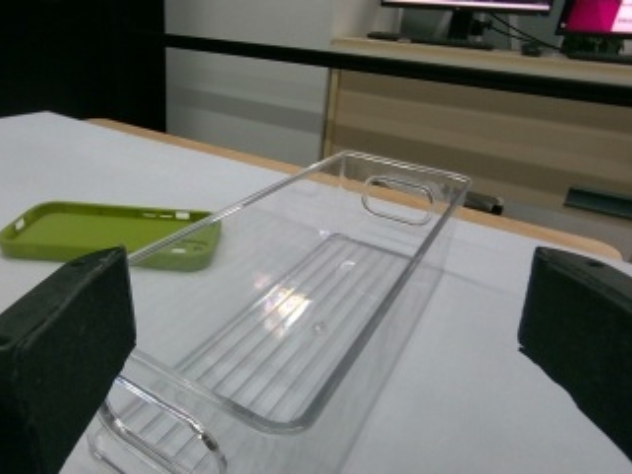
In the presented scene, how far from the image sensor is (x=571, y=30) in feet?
4.761

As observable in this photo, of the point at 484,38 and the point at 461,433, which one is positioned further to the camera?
the point at 484,38

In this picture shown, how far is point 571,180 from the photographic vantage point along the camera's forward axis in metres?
1.296

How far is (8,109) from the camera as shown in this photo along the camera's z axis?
3.938ft

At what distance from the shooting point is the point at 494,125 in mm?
1332

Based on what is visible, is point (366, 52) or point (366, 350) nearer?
point (366, 350)

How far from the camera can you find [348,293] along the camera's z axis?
0.955ft

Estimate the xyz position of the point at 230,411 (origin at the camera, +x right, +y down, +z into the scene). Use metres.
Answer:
(-0.021, 0.043, 0.105)

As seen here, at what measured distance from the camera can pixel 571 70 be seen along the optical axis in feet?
3.828

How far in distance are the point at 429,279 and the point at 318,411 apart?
0.157 metres

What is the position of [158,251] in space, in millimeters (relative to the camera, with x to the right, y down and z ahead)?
(-68, 6, 181)

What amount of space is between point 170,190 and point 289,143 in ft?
4.150

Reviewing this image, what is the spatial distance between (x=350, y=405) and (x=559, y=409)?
0.130 meters

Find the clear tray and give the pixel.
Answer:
(315, 326)

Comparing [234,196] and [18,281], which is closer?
[18,281]

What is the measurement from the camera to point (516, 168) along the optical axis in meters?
1.350

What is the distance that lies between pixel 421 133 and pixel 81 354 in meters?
1.469

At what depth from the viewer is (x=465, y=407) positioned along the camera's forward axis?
0.697 feet
